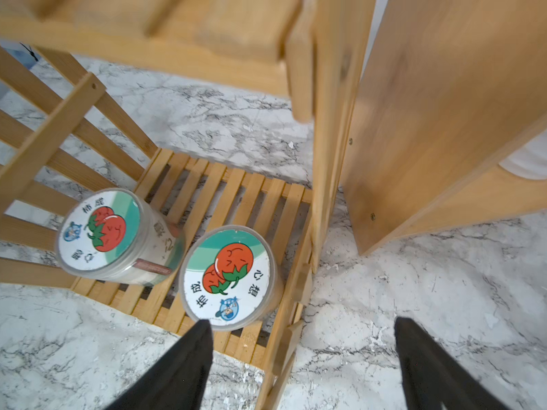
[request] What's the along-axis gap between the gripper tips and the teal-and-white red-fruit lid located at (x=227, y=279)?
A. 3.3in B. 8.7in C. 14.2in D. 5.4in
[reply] A.
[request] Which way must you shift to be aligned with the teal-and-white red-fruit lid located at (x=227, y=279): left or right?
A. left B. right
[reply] A.
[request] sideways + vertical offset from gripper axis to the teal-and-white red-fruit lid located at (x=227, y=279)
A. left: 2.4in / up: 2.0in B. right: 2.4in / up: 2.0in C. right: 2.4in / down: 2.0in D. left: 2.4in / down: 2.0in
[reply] D.
